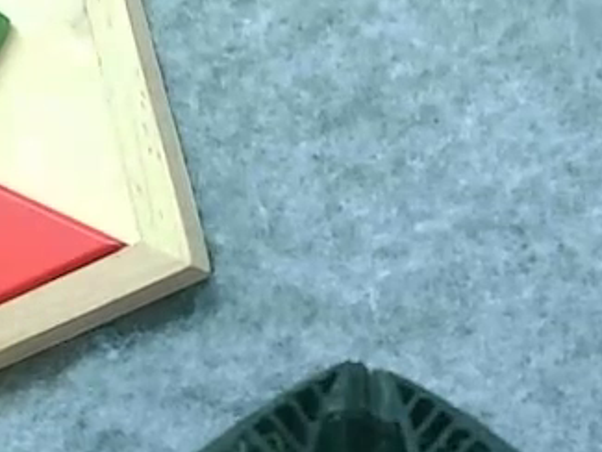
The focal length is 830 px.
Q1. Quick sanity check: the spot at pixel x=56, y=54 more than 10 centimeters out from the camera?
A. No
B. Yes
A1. B

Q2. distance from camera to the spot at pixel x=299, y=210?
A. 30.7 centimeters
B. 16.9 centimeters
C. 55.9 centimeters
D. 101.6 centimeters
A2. B

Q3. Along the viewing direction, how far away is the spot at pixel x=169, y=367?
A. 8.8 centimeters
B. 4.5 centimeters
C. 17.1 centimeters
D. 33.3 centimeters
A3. C

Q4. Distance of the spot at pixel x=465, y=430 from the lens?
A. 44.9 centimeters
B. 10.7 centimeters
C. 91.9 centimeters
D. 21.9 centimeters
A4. B

